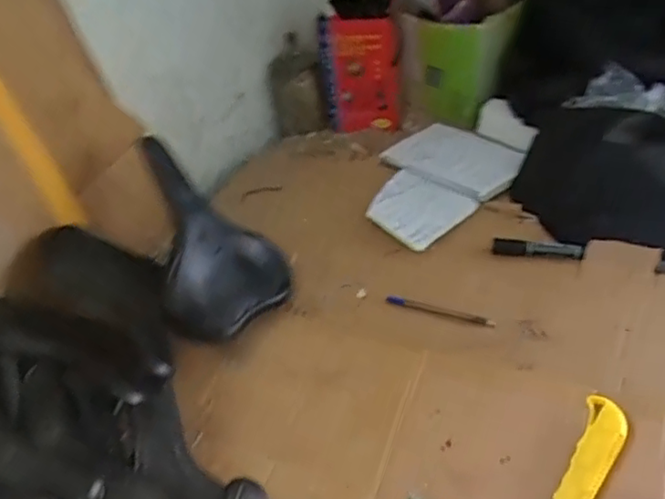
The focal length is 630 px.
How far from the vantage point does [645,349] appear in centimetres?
69.3

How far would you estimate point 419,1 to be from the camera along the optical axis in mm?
970

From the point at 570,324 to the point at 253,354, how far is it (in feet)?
1.222

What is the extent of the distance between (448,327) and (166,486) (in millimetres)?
369

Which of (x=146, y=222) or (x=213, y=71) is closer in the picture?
(x=146, y=222)

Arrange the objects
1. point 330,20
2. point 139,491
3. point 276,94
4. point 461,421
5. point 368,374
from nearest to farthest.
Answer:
point 139,491, point 461,421, point 368,374, point 330,20, point 276,94

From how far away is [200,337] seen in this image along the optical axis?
0.709 m

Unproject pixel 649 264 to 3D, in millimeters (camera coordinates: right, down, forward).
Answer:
(383, 18, 761)

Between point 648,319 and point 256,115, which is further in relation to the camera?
point 256,115

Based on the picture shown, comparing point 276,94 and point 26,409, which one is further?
point 276,94

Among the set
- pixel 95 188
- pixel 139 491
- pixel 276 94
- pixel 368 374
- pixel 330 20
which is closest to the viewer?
pixel 139 491

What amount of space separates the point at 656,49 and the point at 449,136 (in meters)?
0.322

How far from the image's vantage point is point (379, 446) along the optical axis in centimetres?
65.2

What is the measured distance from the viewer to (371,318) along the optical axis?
2.519 feet

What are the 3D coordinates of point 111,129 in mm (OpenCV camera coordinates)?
(-265, -143, 757)

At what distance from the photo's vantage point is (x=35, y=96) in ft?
2.243

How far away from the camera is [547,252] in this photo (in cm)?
80.4

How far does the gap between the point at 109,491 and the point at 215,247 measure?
0.292 metres

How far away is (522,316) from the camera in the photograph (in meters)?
0.752

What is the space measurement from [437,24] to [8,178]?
0.636 metres

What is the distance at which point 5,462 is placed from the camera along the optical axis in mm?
532

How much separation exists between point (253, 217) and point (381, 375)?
1.217ft

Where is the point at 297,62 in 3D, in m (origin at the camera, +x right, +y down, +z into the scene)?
(-0.056, -0.299, 1.018)
